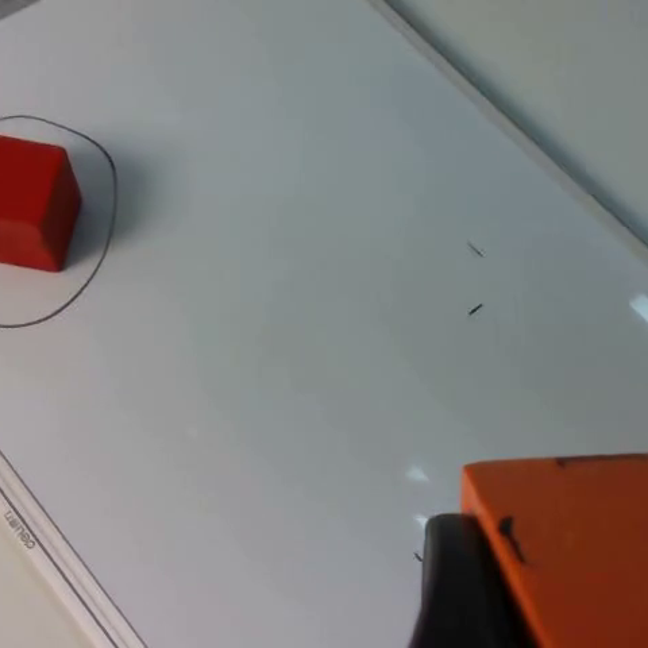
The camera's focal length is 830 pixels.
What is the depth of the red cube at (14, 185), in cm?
45.5
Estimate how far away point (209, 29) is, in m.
0.552
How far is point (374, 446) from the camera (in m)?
0.443
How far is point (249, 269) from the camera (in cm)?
47.8
